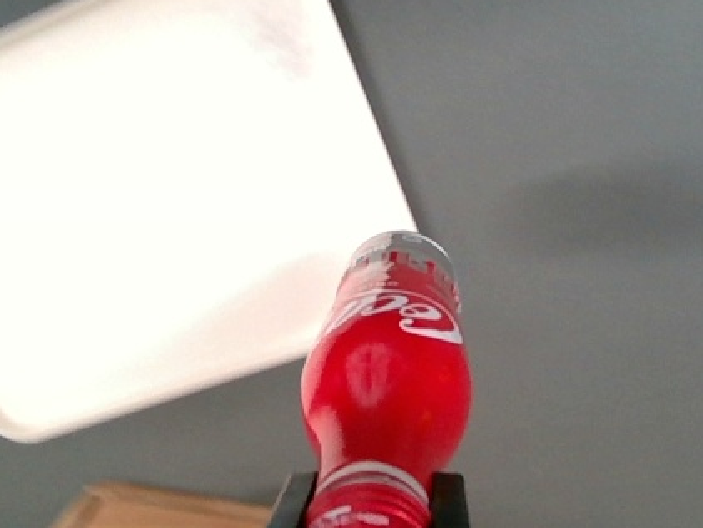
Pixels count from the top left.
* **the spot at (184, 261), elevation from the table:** 0.0 cm
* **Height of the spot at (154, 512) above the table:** 2.3 cm
